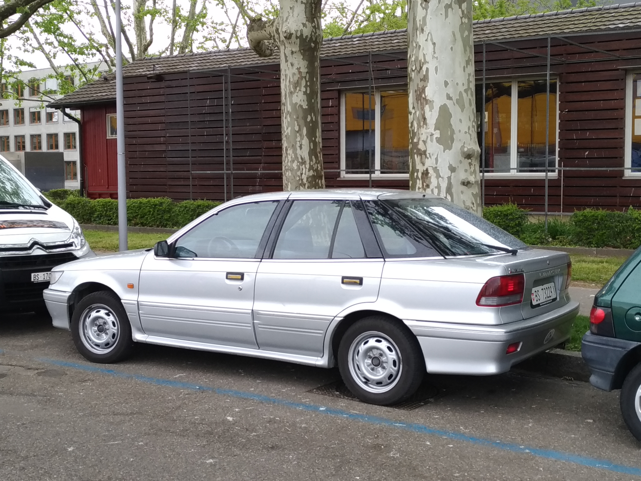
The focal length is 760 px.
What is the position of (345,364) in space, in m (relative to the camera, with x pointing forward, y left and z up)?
(5.48, -0.18, -0.90)

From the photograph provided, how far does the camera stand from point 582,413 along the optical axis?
5.27 metres

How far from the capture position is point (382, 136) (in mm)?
18406

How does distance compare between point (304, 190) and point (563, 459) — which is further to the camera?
point (304, 190)

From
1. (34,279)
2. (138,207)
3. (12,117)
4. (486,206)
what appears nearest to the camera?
(34,279)

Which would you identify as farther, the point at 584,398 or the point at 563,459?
the point at 584,398

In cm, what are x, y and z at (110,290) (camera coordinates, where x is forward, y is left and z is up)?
(673, 186, -44)

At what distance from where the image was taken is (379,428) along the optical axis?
4.91m

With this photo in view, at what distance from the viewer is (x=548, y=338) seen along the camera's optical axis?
17.9 feet

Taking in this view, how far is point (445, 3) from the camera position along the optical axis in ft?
24.5

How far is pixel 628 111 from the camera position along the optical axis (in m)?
15.4

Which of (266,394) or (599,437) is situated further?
(266,394)

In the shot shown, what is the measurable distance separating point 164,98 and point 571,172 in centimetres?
1153

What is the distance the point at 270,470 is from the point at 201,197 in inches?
689

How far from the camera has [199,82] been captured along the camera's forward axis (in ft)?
68.2

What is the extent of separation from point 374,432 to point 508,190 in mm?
12730

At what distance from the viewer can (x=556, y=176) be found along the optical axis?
16094mm

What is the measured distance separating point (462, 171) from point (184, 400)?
3.73 metres

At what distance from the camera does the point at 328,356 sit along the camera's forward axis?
5.61 m

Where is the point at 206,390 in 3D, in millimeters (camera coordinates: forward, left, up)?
(5840, 876, -1153)

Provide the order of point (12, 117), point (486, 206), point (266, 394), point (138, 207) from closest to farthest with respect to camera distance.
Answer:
1. point (266, 394)
2. point (486, 206)
3. point (138, 207)
4. point (12, 117)

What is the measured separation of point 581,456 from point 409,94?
4.59 metres

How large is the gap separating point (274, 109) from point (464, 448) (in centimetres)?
1594
